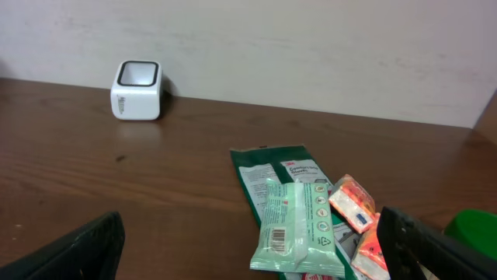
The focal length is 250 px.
**After a horizontal mirror of the image, is the white barcode scanner found to the left or right of the pale green wipes packet at 296,248?**
right

**Would the left-right distance between the pale green wipes packet at 296,248 and the white barcode scanner start shrinking if the pale green wipes packet at 296,248 rolled toward the left of the picture?**
yes

**Towing the pale green wipes packet at 296,248 and the white barcode scanner away from the lens together, is the white barcode scanner the trailing one?**
no

